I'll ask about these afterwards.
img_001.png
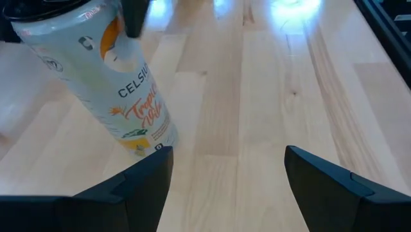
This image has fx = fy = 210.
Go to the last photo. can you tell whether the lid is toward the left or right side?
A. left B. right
A. left
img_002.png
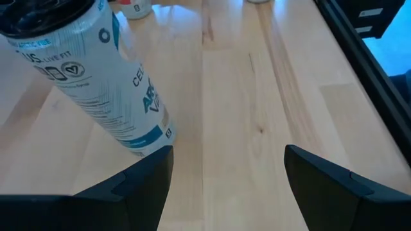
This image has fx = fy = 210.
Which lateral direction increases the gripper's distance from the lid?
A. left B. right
B. right
